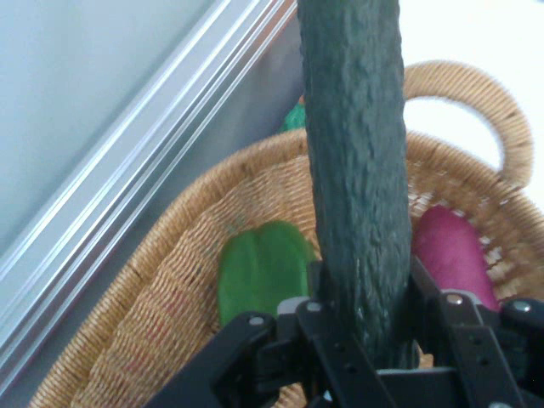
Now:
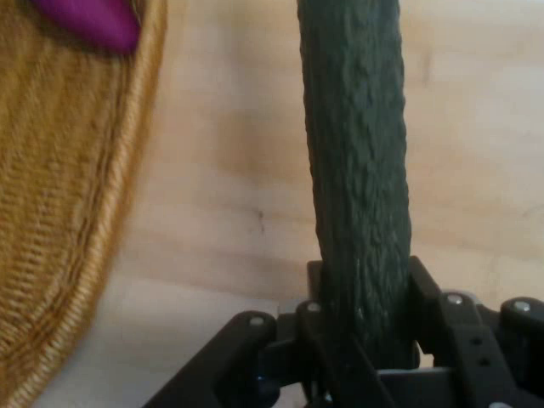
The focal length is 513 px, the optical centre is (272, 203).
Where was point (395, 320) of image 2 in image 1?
moved
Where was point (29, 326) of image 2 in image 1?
out of view
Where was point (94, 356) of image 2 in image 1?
out of view
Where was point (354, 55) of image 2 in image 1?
moved
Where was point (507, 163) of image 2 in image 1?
out of view
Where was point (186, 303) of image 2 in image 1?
out of view
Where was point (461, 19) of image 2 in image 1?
out of view
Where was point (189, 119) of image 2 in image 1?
out of view
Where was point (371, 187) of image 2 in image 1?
moved
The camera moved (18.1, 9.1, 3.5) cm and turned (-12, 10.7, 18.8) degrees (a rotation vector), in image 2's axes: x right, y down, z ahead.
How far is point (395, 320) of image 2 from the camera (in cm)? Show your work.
In image 1: it moved, so can't triangulate
Estimated depth ≈ 15.4 cm
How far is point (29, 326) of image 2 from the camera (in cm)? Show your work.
In image 1: out of view, so can't triangulate
Estimated depth ≈ 28.4 cm
